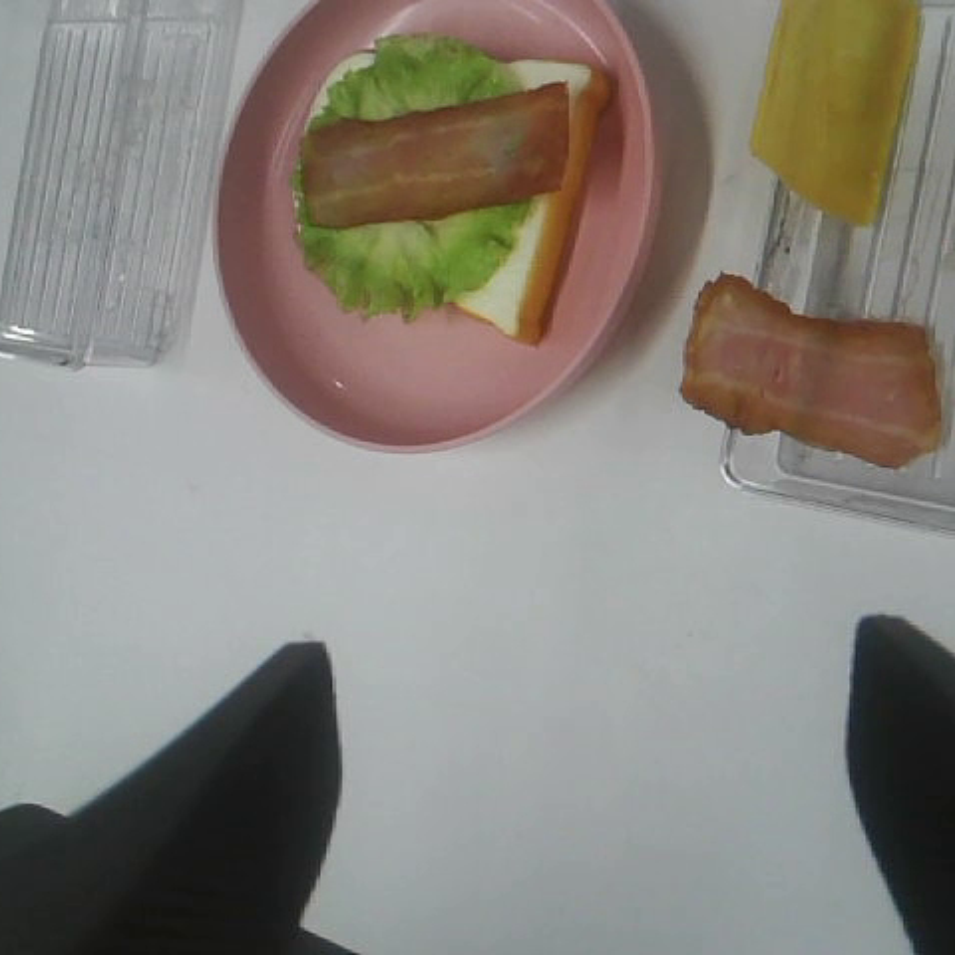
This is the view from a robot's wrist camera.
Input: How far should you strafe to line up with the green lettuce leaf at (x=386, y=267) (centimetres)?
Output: 7.0 cm to the left
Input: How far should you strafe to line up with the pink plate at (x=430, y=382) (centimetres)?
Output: 5.5 cm to the left
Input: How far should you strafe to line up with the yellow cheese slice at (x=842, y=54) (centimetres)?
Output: 9.1 cm to the right
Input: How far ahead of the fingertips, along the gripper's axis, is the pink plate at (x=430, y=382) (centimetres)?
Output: 29.5 cm
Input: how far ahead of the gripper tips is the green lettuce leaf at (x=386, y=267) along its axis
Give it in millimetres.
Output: 302 mm
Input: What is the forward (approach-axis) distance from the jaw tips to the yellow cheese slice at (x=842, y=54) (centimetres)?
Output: 24.2 cm
